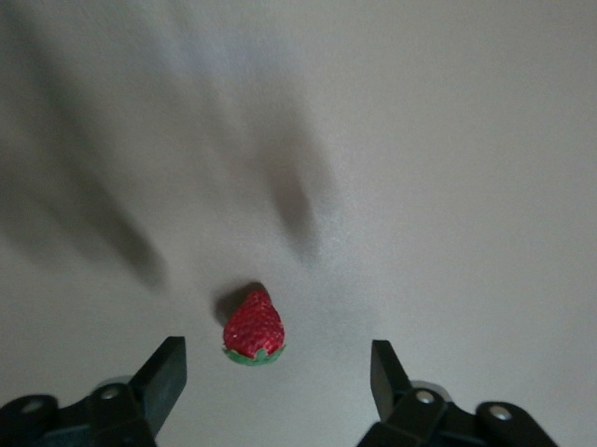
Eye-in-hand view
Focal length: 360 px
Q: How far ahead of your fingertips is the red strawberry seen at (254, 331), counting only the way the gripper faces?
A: About 1.2 cm
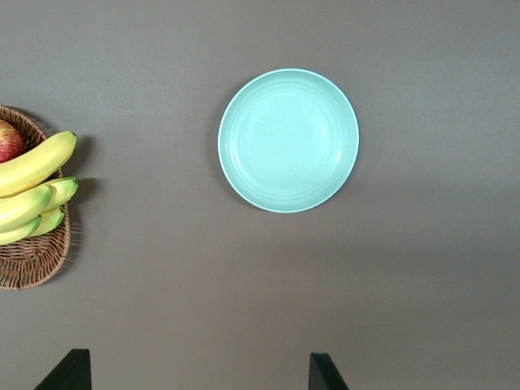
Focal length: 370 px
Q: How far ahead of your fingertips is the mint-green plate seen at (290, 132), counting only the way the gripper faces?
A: About 39.1 cm
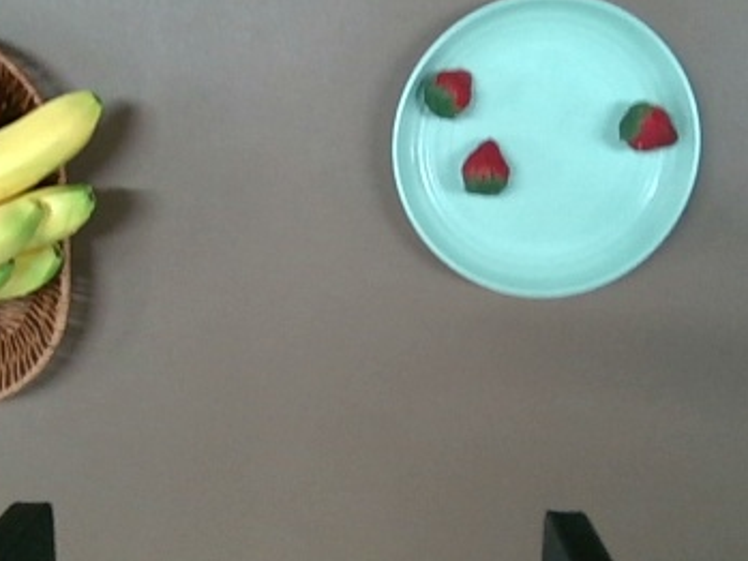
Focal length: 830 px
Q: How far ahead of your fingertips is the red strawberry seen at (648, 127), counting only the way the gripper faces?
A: About 37.6 cm
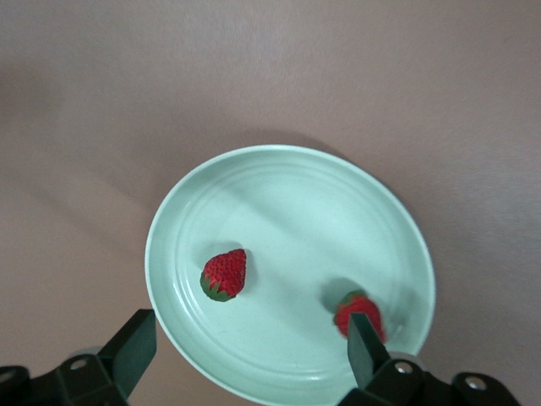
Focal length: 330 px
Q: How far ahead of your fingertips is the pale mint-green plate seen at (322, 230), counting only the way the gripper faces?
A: About 6.4 cm
